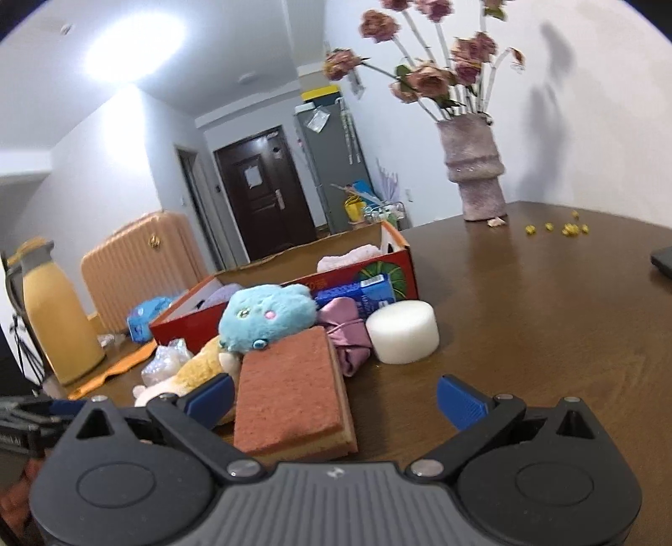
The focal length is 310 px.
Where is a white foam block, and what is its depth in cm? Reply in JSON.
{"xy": [403, 332], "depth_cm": 24.0}
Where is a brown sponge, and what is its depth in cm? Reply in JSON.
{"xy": [290, 389], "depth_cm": 19.1}
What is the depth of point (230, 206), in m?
4.531
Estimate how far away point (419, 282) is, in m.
0.405
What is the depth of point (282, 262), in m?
0.541
